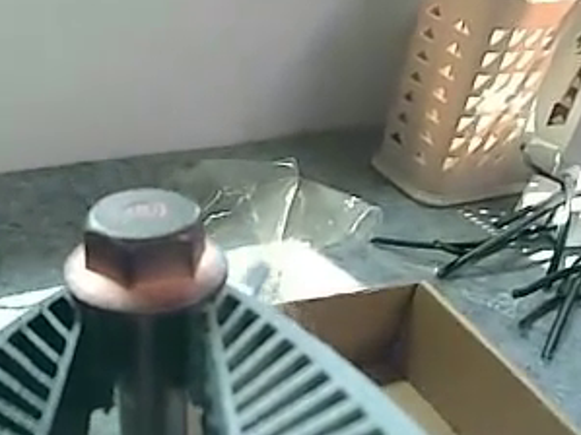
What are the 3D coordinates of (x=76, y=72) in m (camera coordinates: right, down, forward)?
(-0.133, -0.090, 0.532)

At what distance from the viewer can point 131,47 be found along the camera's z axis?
0.547 metres

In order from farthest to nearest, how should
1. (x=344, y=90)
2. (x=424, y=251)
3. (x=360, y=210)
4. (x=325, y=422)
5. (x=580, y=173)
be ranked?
(x=344, y=90), (x=580, y=173), (x=424, y=251), (x=360, y=210), (x=325, y=422)

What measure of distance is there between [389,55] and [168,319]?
1.996 ft

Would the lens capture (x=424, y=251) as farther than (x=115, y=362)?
Yes

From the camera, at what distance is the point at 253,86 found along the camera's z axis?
63.0cm

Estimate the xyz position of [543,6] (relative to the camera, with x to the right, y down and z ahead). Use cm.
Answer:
(16.0, -13.5, 57.9)

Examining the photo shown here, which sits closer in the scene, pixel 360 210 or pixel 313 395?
pixel 313 395

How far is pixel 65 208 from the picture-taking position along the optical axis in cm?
52.2

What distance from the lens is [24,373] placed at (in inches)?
4.28

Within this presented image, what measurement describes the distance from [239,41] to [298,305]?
248mm

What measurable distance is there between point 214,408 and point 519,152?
0.589m

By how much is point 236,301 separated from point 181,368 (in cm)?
1.2

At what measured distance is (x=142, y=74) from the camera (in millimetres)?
565

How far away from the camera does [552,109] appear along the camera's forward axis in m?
0.663

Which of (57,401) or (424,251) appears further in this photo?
(424,251)

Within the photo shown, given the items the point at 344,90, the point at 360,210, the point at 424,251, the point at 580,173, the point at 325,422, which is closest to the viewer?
the point at 325,422

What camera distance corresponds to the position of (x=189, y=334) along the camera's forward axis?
0.119 metres

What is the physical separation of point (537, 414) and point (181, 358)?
12.26 inches

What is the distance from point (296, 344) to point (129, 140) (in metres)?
0.492

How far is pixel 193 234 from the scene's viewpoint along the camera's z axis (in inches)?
4.90

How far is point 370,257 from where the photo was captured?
22.04 inches

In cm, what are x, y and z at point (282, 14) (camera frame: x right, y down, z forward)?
(-0.5, -14.2, 60.8)
